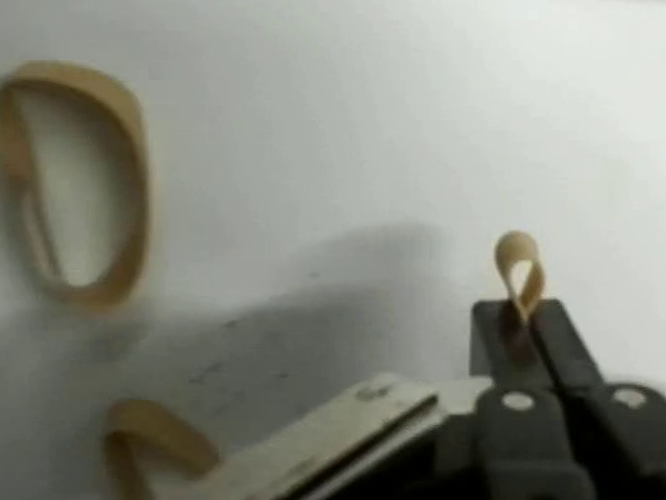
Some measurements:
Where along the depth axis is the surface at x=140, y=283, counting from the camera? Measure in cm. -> It's roughly 19.8 cm from the lens.
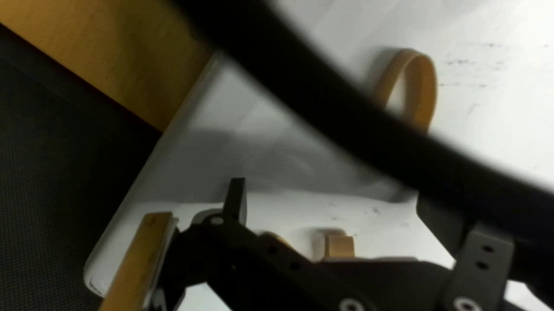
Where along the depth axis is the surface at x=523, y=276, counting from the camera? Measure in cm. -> It's roughly 11.6 cm from the lens.
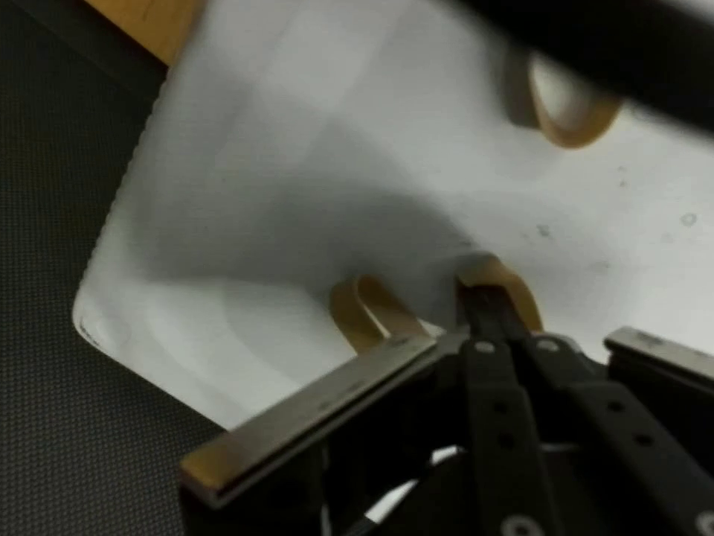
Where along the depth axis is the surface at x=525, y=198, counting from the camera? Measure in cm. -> It's roughly 14.8 cm from the lens.
